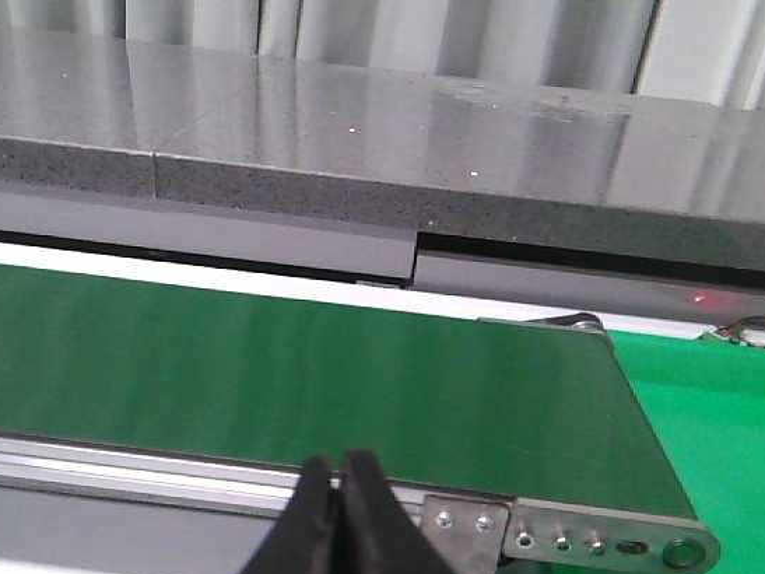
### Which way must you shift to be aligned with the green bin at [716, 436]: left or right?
Right.

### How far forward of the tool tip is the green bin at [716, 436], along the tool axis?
28.7 centimetres.

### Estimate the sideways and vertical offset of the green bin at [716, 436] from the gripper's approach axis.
Right: 23.5 centimetres, then down: 15.0 centimetres.

